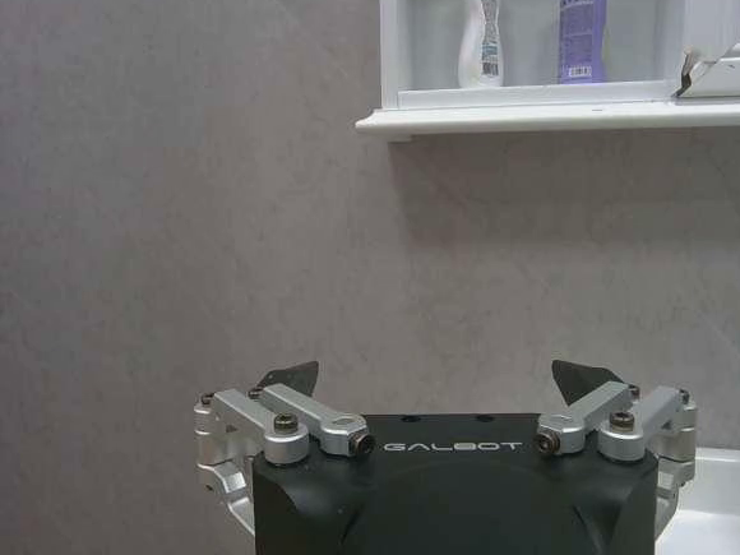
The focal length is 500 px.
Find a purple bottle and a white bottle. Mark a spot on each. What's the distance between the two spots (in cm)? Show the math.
Purple bottle: pixel (583, 22), depth ~ 47.0 cm
White bottle: pixel (481, 18), depth ~ 48.8 cm
Gap in the image plane ~ 9.5 cm
Depth gap = 48.8 - 47.0 = 1.8 cm
Distance = sqrt(gap in the image plane**2 + depth gap**2) = sqrt(9.5**2 + 1.8**2) = 9.7 cm
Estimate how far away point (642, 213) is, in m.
0.553
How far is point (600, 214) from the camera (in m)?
0.562
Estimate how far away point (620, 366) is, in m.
0.586
